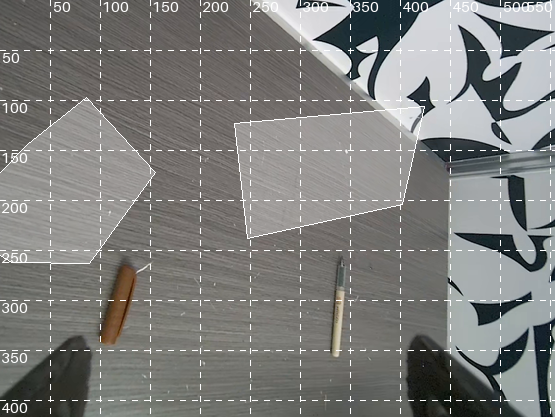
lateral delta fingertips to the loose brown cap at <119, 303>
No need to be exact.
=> Left 10 centimetres.
